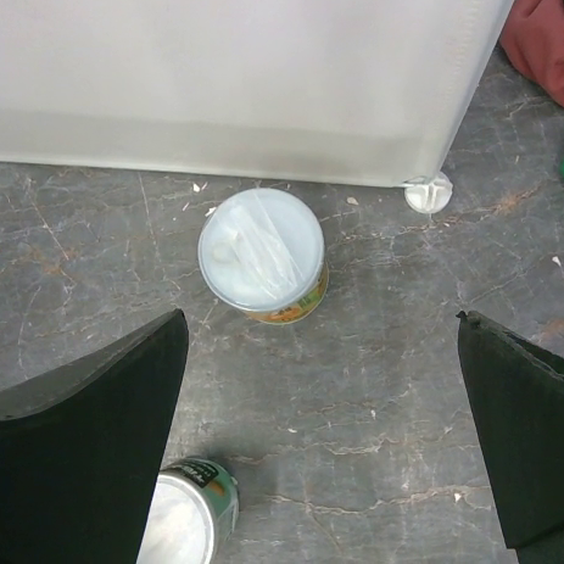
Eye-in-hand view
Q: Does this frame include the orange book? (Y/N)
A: N
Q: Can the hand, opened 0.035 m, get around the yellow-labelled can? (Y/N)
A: N
